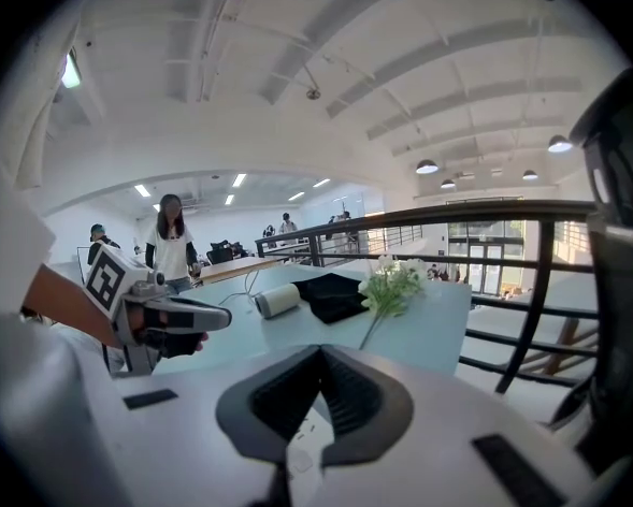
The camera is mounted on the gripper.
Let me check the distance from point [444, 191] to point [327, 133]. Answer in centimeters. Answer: roughly 461.5 cm
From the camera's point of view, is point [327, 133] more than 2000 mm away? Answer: yes
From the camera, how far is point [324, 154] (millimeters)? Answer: roughly 3215 mm
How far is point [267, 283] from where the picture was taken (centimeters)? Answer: roughly 78.0 cm
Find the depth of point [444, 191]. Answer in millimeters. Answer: roughly 4734 mm
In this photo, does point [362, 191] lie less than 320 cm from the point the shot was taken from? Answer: no
